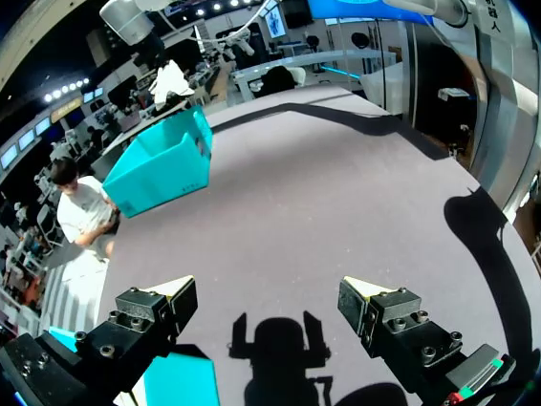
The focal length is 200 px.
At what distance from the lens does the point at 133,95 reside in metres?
4.184

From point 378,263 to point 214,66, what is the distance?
225.22 inches

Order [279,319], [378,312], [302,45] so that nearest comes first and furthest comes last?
1. [378,312]
2. [279,319]
3. [302,45]

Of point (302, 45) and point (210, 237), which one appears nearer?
point (210, 237)

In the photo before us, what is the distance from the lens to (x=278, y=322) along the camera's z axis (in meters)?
0.249

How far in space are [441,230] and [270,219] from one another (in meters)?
0.329

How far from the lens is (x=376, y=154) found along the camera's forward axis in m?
0.441

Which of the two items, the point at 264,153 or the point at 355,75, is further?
the point at 355,75

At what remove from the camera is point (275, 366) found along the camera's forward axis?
8.02 inches

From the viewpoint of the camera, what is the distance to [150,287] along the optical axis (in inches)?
13.17

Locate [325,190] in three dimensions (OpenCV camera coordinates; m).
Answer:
(0.112, -0.025, 0.402)

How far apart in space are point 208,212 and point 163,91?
1.055ft

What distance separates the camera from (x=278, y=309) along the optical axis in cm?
26.2

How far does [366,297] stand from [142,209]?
0.611m

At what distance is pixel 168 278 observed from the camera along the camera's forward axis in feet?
1.123

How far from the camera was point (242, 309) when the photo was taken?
10.80 inches

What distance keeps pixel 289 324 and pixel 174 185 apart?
1.407 feet

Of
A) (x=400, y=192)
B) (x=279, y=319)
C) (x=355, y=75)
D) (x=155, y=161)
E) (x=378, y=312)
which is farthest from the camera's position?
(x=355, y=75)

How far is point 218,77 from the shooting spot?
4.218m

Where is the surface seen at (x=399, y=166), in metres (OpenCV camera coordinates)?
(0.296, -0.084, 0.393)

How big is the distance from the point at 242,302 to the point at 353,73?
4643mm

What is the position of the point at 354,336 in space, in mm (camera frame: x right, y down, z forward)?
(110, 176, 207)

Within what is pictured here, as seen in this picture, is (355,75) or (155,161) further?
(355,75)
